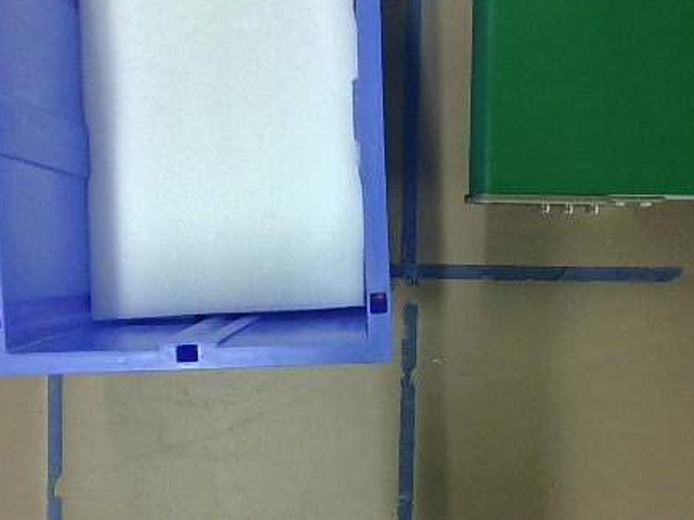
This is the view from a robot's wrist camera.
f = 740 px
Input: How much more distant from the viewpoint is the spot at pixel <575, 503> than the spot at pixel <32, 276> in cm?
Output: Around 9.0 centimeters, I think.
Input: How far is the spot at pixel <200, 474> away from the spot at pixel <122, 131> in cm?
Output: I'd say 23.3 centimeters.
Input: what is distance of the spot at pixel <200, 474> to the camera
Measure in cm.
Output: The camera is 50.5 centimeters from the spot at pixel <200, 474>.
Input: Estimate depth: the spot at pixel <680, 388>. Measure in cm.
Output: It's 48.8 centimeters away.
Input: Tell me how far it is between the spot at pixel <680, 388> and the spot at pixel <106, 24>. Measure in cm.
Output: Roughly 44.4 centimeters.
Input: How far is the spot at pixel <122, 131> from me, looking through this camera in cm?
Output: Roughly 47.6 centimeters from the viewpoint.
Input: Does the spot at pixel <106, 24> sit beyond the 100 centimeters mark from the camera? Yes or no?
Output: no
